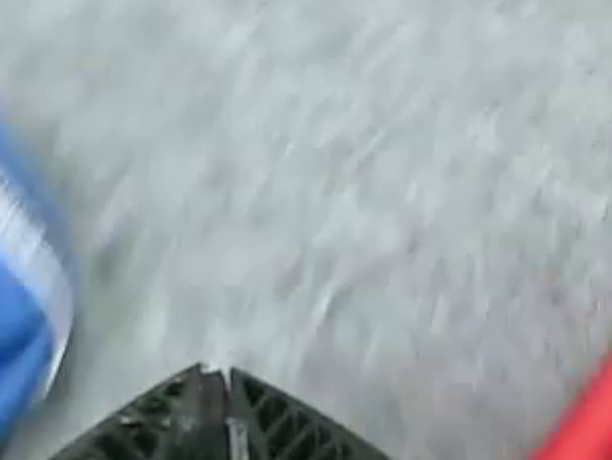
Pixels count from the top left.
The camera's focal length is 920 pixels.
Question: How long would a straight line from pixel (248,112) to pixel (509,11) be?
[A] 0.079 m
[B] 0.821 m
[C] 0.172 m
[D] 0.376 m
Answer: [A]

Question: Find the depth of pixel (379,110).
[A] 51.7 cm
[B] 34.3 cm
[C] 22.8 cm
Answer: [C]

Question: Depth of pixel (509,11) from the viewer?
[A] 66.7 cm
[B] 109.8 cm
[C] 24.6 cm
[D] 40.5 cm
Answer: [C]

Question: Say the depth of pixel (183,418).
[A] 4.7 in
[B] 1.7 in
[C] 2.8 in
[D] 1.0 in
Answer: [A]

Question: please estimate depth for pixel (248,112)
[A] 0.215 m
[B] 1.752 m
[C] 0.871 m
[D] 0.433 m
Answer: [A]

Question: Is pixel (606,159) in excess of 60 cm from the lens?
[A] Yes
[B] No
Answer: [B]

